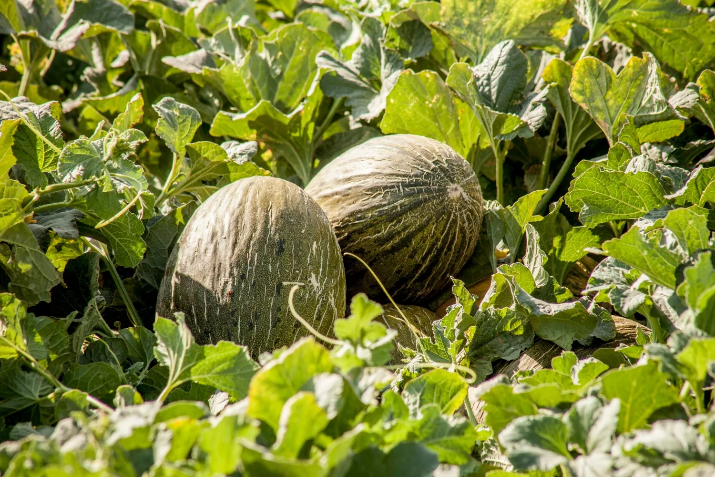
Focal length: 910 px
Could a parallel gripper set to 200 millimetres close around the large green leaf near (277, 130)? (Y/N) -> Y
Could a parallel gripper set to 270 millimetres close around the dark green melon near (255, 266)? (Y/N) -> Y
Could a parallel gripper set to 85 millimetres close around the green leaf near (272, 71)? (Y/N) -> N
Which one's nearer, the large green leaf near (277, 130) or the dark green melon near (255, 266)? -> dark green melon
